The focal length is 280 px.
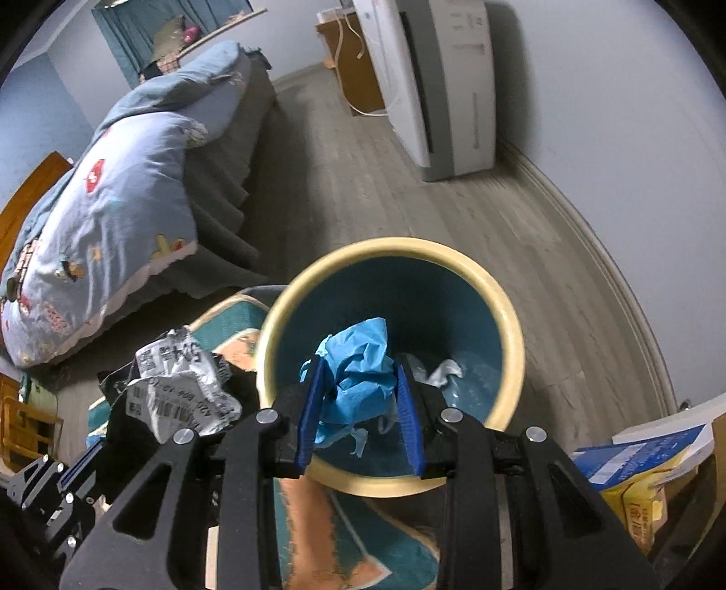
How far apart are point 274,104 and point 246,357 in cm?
192.9

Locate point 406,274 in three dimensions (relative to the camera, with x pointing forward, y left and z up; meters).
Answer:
(0.327, -0.056, 0.027)

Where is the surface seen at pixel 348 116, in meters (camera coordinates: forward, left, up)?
(1.120, 0.052, 0.851)

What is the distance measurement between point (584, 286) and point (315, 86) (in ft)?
6.970

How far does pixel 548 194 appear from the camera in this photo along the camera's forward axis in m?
0.547

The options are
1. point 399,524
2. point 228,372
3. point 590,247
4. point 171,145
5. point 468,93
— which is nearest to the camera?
point 228,372

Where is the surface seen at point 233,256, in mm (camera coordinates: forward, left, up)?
(570, 278, 91)

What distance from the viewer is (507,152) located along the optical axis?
653 mm

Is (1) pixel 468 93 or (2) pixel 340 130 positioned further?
(2) pixel 340 130

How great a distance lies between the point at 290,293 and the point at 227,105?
2.379 feet

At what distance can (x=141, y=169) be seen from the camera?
305 millimetres

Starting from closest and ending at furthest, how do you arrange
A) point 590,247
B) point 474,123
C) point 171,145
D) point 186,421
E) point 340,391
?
1. point 340,391
2. point 186,421
3. point 171,145
4. point 590,247
5. point 474,123

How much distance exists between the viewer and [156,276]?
1.601ft

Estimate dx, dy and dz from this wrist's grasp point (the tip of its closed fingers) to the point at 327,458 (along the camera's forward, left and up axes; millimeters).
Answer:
(101, 31, -114)

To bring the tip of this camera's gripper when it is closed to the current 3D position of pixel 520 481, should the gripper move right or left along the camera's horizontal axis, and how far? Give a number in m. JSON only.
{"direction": "right", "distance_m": 0.043}

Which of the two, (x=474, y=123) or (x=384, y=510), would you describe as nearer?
(x=384, y=510)

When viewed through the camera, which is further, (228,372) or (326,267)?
(326,267)

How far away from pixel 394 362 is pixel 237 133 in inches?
38.90

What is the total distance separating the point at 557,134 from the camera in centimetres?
42.0

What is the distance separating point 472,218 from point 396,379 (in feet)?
2.056

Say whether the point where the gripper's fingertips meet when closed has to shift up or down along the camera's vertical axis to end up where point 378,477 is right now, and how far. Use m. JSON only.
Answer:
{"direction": "down", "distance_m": 0.112}

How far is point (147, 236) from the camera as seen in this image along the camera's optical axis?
347 millimetres

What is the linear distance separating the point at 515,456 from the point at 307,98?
200.6 centimetres

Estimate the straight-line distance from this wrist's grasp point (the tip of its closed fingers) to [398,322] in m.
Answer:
0.293

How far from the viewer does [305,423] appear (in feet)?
0.247

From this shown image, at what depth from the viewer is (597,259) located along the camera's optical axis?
0.432m

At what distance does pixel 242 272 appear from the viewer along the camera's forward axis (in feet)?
1.930
